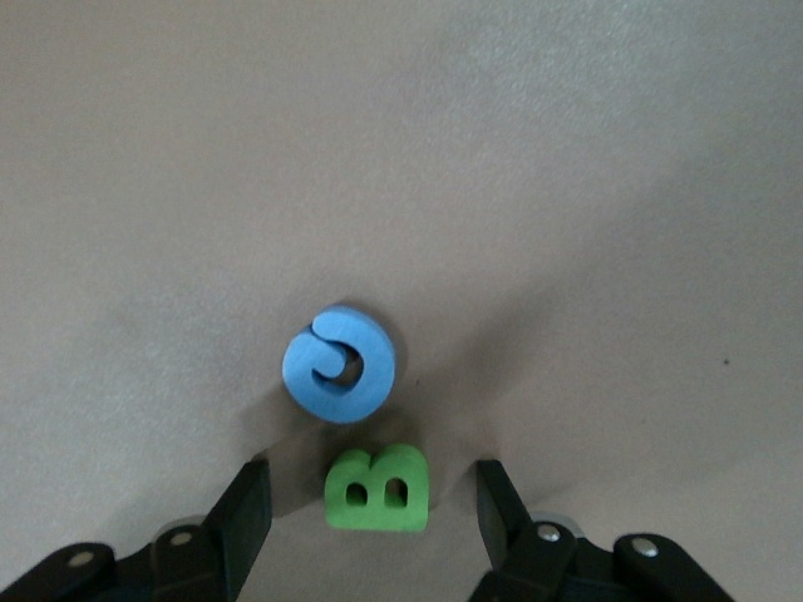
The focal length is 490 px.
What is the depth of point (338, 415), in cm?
13.9
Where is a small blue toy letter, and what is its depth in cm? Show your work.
Location: (316, 356)
Edges: (302, 406), (381, 327)
Size in the image = sqrt((381 - 302)^2 + (406 - 327)^2) = 112 px
Physical size ≈ 3.2 cm
Depth = focal length * physical size / size in the image = 490 * 3.2 / 112 = 14.0 cm
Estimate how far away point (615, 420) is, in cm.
14.5
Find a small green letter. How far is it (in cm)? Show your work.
Location: (380, 492)
Edges: (325, 487), (428, 487)
Size in the image = 428 - 325 = 103 px
Physical size ≈ 3.0 cm
Depth = focal length * physical size / size in the image = 490 * 3.0 / 103 = 14.3 cm
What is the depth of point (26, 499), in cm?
15.9
